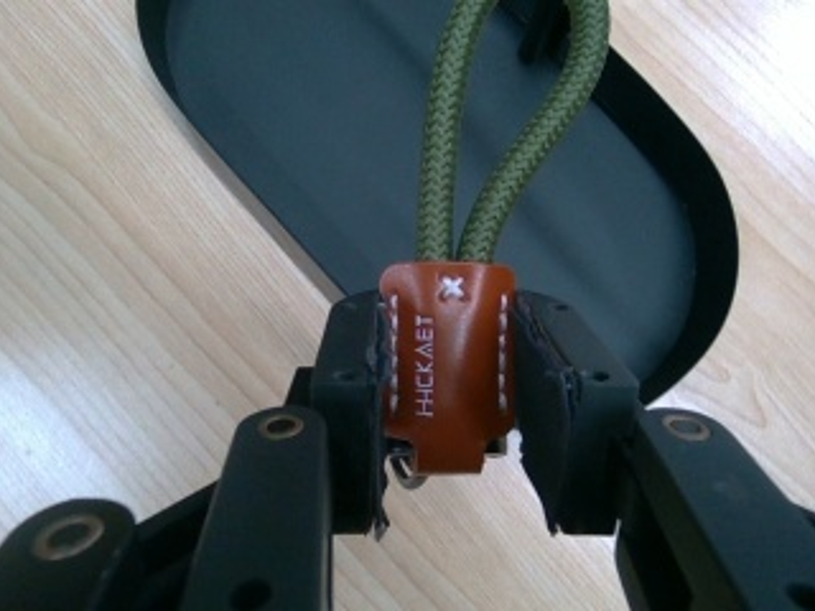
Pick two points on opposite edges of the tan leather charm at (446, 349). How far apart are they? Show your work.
Real size ≈ 3.7 cm
Edge pixels: (446, 263), (446, 472)
Size in the image = 472 − 263 = 209 px
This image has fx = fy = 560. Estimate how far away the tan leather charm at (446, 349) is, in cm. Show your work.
Depth = focal length × real size ÷ size in the image = 560 × 3.7 ÷ 209 = 9.9 cm
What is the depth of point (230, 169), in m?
0.256
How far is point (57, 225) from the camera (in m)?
0.253
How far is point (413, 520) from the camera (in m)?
0.239
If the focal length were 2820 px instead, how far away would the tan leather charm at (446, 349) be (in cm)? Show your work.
Depth = focal length × real size ÷ size in the image = 2820 × 3.7 ÷ 209 = 49.9 cm
